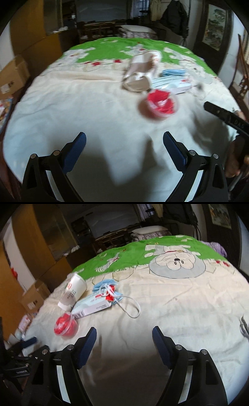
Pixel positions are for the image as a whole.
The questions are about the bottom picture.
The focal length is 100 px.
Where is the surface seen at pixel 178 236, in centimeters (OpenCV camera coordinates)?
(33.7, -42.7, 42.6)

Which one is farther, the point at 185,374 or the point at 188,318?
the point at 188,318

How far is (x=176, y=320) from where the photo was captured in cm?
11.8

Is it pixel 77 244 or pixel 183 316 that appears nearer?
pixel 183 316

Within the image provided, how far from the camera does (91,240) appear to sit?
1.44 m

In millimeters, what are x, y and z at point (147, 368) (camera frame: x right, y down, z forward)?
(26, 74, 89)

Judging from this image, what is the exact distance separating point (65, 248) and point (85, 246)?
1.919 feet

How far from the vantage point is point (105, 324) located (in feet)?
0.52

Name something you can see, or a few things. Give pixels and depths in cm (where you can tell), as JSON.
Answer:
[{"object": "tipped white paper cup", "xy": [73, 292], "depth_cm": 19.4}, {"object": "clear cup", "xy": [66, 326]}, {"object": "blue mask", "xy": [104, 281], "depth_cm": 18.4}, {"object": "pale-blue packet", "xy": [91, 307], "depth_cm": 17.4}, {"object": "bed", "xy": [171, 312], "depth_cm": 12.9}]

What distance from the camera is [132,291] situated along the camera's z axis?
0.630 ft

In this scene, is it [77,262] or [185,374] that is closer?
[185,374]

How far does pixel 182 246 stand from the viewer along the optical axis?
0.994 feet

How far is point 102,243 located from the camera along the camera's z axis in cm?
155.1

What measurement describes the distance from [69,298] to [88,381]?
17.2cm

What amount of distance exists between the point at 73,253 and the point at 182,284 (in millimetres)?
1237

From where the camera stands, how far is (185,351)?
0.06m

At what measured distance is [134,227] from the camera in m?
2.90

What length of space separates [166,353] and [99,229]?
4.05 m
